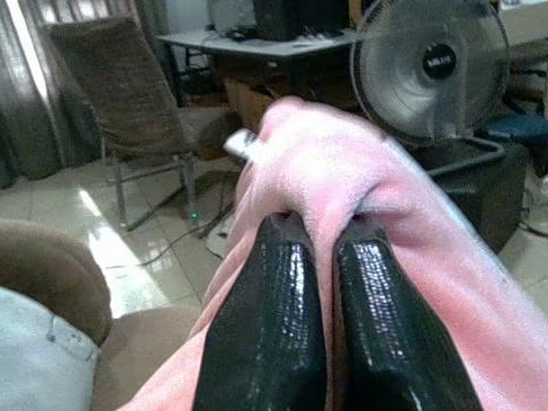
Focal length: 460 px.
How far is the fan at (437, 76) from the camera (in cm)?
122.2
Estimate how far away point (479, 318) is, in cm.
10.1
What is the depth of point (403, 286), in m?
0.067
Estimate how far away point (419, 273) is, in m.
0.101
